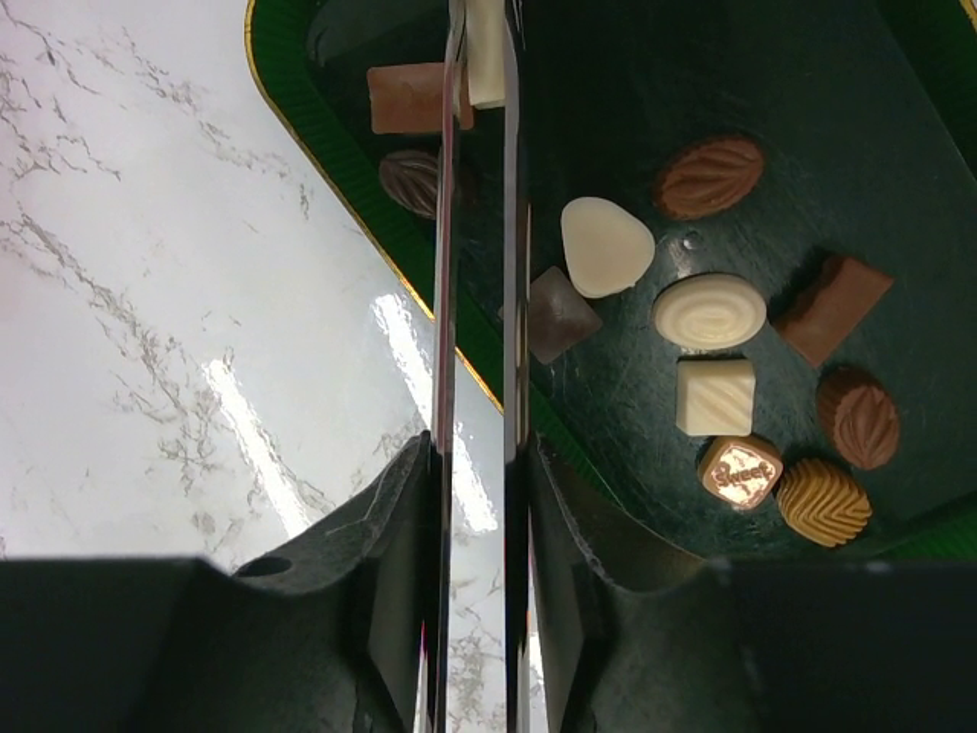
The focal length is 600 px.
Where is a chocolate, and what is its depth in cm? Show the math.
Location: (857, 411)
Edge pixels: (830, 374), (888, 460)
Size in pixels = √((888 − 830)² + (460 − 374)²) = 104 px
True size ≈ 3.6 cm
Distance = focal length × true size / size in pixels = 600 × 3.6 / 104 = 20.8 cm
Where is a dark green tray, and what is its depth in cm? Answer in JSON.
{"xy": [632, 80], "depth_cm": 20.1}
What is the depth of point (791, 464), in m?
0.232
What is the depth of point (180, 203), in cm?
25.0
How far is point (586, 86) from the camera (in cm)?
20.4
